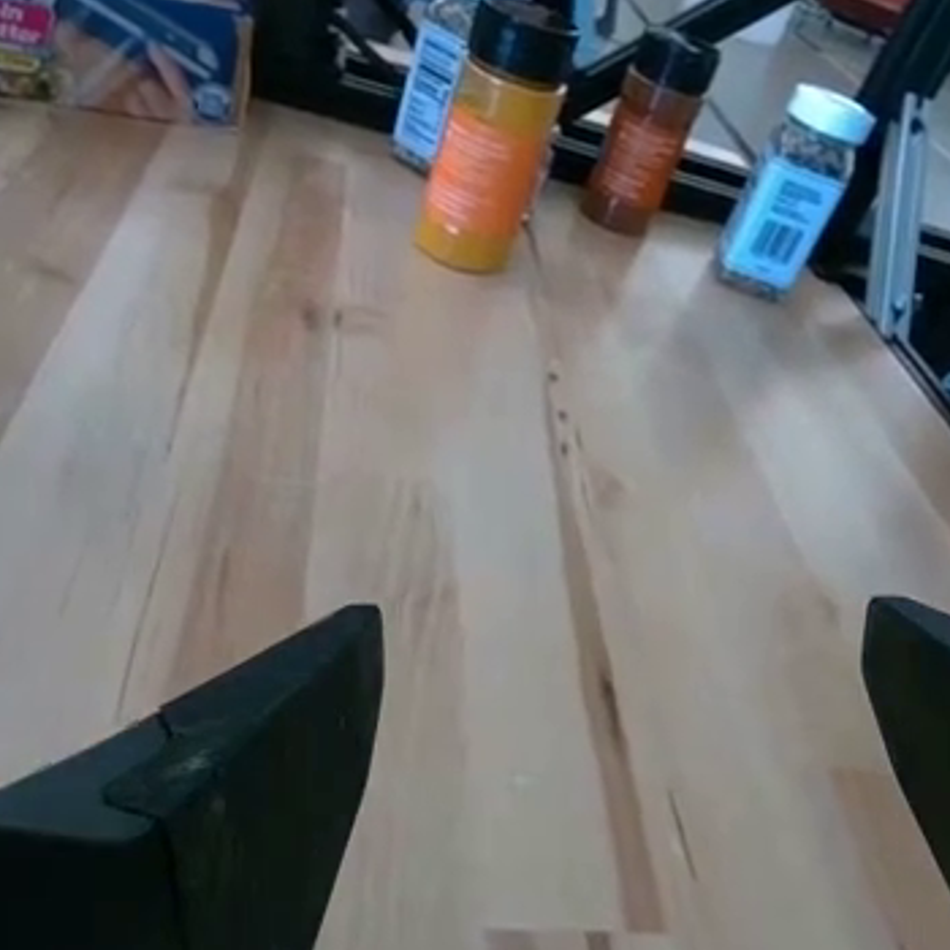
- orange jar pixel: (484, 139)
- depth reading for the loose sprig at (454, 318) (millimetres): No loose sprig visible.
